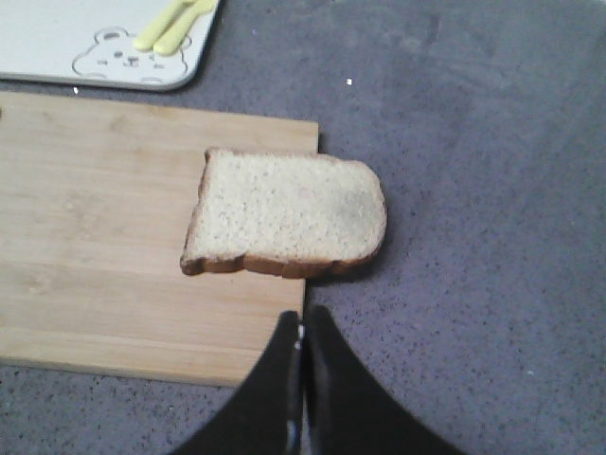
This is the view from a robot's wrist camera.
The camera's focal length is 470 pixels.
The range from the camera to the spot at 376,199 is 34.7 cm.
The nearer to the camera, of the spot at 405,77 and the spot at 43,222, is the spot at 43,222.
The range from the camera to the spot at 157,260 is 32.3 cm.
